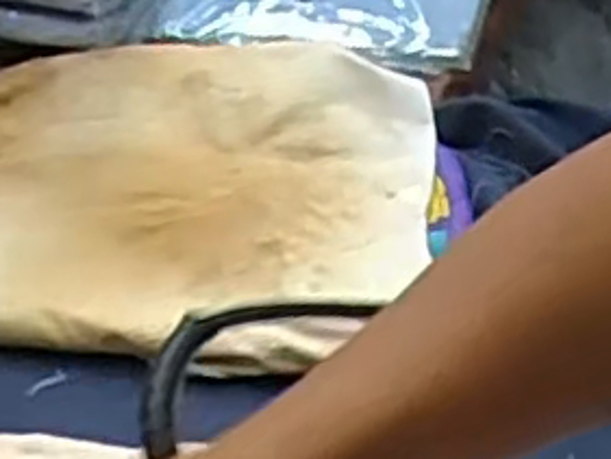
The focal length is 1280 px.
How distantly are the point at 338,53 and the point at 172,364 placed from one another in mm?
394

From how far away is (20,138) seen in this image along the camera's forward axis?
80.1 centimetres

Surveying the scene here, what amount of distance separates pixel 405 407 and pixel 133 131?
0.475 meters

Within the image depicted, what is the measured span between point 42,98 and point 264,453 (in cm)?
52.2

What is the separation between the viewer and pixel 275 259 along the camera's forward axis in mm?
683

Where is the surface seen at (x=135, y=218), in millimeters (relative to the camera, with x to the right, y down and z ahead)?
(-97, -6, 732)

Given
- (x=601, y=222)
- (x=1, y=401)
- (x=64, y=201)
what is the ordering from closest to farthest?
(x=601, y=222) → (x=1, y=401) → (x=64, y=201)

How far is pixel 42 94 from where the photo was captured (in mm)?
823

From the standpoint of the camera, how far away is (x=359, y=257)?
2.217ft

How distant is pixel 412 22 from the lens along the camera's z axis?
33.38 inches

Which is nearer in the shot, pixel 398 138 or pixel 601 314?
pixel 601 314

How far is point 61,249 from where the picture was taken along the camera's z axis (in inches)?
27.64

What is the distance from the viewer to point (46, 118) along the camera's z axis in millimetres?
809

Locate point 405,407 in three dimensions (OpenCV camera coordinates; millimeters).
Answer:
(27, 48, 345)

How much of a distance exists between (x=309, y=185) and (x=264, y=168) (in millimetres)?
39

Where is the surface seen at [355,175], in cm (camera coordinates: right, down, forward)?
(2.9, -3.2, 73.8)

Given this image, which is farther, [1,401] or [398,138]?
[398,138]

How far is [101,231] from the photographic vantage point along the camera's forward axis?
2.351 ft

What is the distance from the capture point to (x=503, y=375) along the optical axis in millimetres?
352

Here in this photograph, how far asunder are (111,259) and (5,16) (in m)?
0.240

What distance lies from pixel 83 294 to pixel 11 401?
0.212 ft

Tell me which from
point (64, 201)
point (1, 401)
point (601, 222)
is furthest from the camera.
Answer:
point (64, 201)

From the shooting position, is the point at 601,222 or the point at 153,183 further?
the point at 153,183
